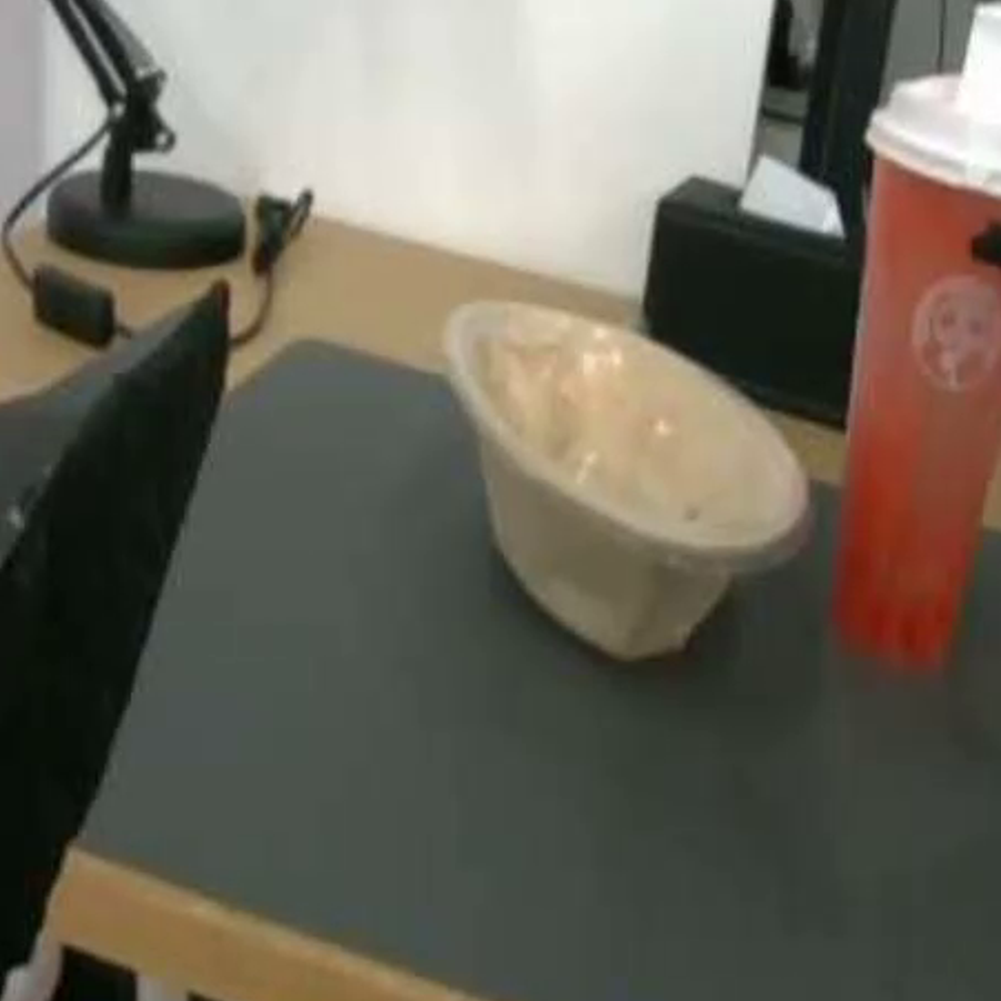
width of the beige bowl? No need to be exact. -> Approximately 18 centimeters.
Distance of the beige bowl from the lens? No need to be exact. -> Approximately 57 centimeters.
